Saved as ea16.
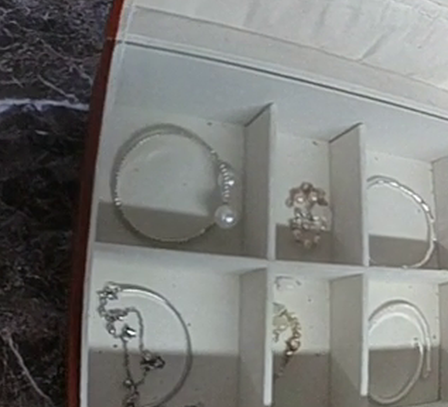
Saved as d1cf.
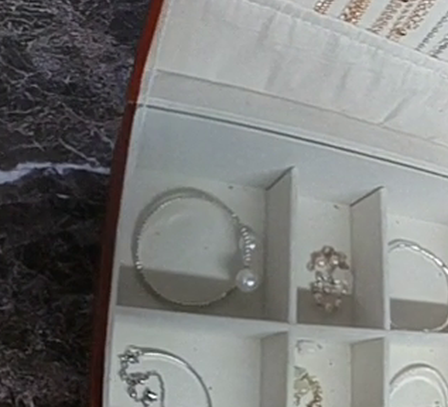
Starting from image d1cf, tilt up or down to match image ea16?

Down

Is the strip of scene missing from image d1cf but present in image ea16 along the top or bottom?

Bottom

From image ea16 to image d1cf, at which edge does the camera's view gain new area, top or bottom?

Top

